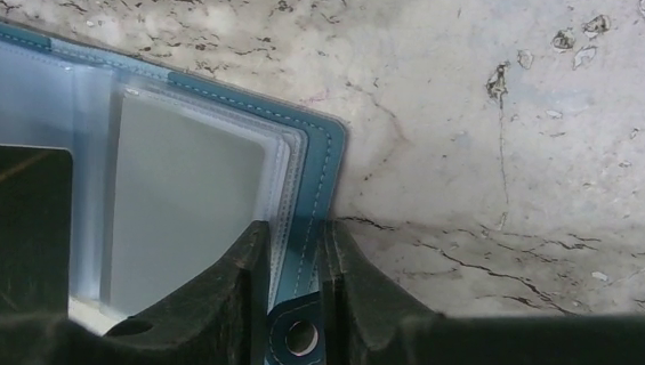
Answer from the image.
What is the Euclidean distance between the surface at (472, 75) and the surface at (11, 132)?
(1) 159 mm (2) 83 mm
1
What is the Euclidean distance between the surface at (546, 15) and the surface at (39, 256)?
(1) 50 mm (2) 91 mm (3) 296 mm (4) 164 mm
4
What is the Euclidean distance between the surface at (574, 259) and the surface at (371, 57)?
(1) 27 mm (2) 76 mm (3) 45 mm
2
camera to the surface at (574, 259) distance pls
(1) 210 mm (2) 132 mm
2
